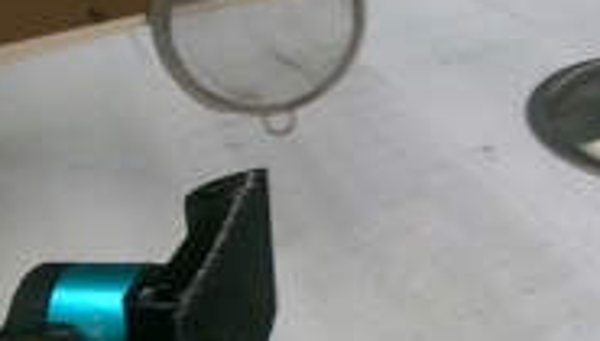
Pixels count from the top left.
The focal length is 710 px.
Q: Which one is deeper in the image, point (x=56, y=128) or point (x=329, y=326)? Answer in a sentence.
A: Point (x=56, y=128) is deeper.
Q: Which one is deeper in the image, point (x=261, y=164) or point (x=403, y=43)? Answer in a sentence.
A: Point (x=403, y=43) is deeper.
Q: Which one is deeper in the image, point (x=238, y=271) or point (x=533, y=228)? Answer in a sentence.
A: Point (x=533, y=228) is deeper.
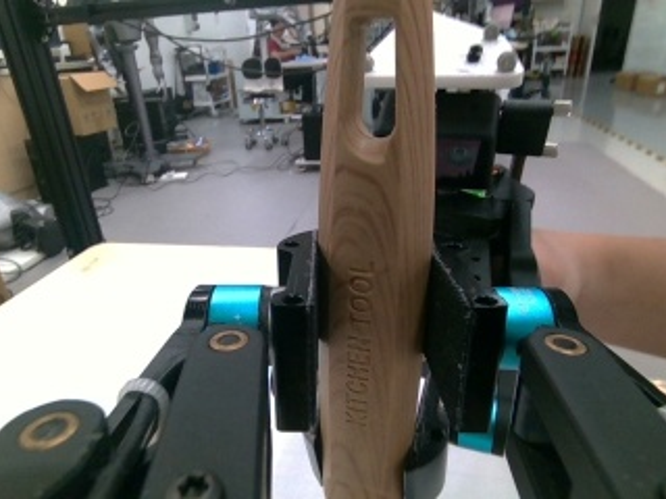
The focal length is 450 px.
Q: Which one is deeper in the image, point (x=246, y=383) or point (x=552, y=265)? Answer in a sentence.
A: Point (x=552, y=265) is deeper.
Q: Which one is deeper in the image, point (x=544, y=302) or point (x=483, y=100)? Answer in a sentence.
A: Point (x=483, y=100) is deeper.
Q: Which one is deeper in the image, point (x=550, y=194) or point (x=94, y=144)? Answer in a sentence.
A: Point (x=94, y=144) is deeper.
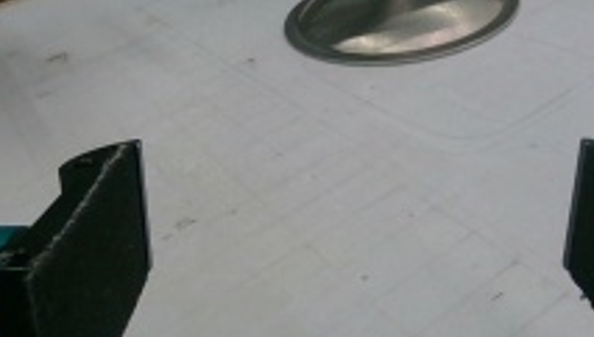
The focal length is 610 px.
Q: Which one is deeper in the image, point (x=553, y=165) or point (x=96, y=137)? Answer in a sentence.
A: Point (x=96, y=137) is deeper.
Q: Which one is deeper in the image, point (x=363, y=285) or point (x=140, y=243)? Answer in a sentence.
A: Point (x=363, y=285) is deeper.
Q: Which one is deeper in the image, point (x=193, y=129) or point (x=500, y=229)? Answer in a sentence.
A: Point (x=193, y=129) is deeper.
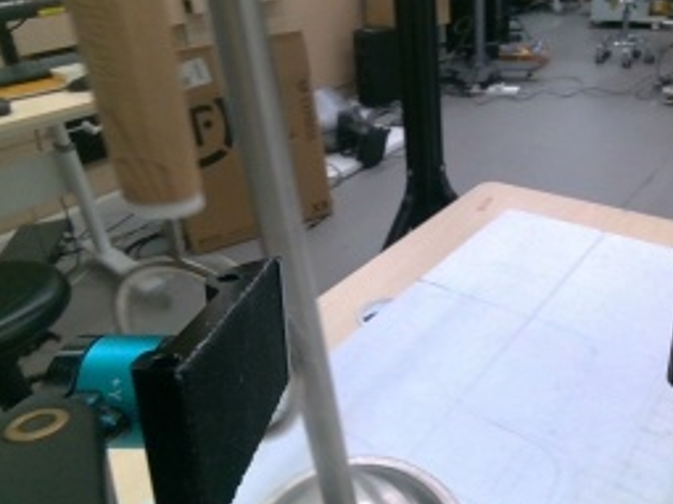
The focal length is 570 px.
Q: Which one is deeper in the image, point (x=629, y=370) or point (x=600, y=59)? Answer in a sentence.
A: Point (x=600, y=59) is deeper.
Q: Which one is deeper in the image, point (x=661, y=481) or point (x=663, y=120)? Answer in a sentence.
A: Point (x=663, y=120) is deeper.
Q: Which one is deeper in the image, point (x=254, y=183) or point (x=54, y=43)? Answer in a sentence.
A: Point (x=54, y=43) is deeper.
